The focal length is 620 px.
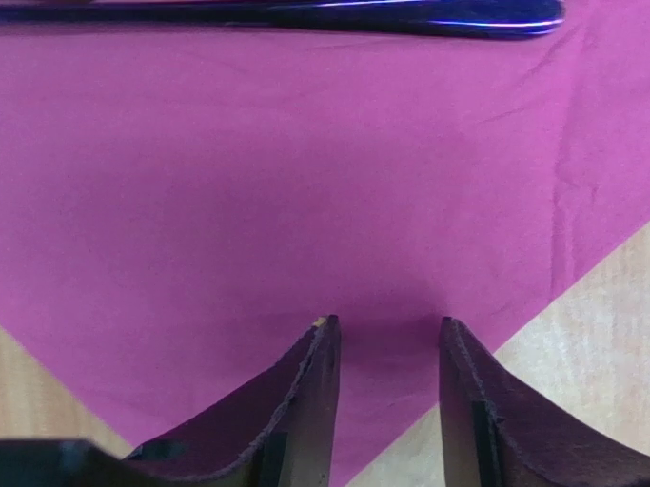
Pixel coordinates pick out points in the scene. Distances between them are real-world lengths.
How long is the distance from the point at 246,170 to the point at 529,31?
0.236 ft

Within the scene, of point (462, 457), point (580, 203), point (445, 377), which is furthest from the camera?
point (580, 203)

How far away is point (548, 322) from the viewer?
0.148 meters

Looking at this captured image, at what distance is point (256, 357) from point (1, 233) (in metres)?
0.069

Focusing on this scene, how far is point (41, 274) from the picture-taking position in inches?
6.30

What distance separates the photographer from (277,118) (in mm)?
146

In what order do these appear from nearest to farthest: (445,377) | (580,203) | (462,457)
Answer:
(462,457)
(445,377)
(580,203)

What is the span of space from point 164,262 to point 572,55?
10.8 centimetres

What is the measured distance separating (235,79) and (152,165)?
2.9 centimetres

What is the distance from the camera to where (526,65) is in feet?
0.448

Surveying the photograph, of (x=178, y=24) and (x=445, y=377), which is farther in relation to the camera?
(x=178, y=24)

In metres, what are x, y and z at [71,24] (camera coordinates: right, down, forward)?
(-0.057, -0.050, 0.147)

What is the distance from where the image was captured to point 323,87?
0.471 ft

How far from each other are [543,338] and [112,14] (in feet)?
0.414

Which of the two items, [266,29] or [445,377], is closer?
[445,377]

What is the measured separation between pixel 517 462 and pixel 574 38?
0.342 ft

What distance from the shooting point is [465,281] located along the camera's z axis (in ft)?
0.483

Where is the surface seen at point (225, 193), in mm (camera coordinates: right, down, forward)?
(-23, -12, 151)

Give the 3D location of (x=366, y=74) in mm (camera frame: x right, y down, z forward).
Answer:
(10, -38, 142)

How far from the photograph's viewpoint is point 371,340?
15.3 cm

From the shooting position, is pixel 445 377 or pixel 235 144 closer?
pixel 445 377

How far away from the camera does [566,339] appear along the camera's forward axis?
0.148m

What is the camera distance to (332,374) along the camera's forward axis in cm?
12.3
